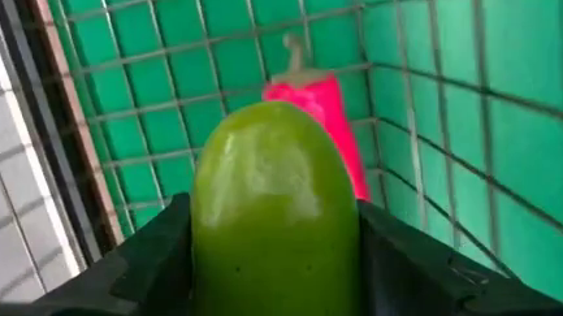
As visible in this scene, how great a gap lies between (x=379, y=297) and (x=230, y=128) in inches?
1.76

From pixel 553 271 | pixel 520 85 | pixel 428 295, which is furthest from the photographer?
pixel 553 271

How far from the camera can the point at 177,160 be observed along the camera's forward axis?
0.228 metres

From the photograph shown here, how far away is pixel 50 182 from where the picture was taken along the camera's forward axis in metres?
0.223

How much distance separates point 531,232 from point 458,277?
17.9 centimetres

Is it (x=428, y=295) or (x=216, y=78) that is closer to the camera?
(x=428, y=295)

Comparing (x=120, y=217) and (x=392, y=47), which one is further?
(x=120, y=217)

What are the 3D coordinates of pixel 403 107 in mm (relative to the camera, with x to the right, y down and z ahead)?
(57, -24, 207)

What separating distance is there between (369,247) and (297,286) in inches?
0.70

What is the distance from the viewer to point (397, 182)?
0.220 metres

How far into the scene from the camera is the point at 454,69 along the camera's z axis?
19.8 cm

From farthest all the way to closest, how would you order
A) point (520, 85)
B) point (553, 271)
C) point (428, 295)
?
point (553, 271), point (520, 85), point (428, 295)

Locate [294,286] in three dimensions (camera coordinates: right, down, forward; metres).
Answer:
(0.002, 0.024, 0.082)

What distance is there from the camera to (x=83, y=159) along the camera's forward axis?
0.228 m

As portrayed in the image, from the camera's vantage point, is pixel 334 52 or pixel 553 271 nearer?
pixel 334 52

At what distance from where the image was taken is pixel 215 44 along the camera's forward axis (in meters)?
0.206

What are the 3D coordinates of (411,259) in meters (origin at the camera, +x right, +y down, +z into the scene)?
(0.022, 0.017, 0.074)

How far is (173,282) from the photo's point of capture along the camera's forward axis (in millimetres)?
76

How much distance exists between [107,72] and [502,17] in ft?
0.625

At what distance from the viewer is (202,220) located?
84 millimetres

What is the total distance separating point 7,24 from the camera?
19.9cm

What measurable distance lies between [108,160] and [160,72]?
0.199 ft

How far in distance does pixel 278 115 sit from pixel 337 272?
0.109 ft
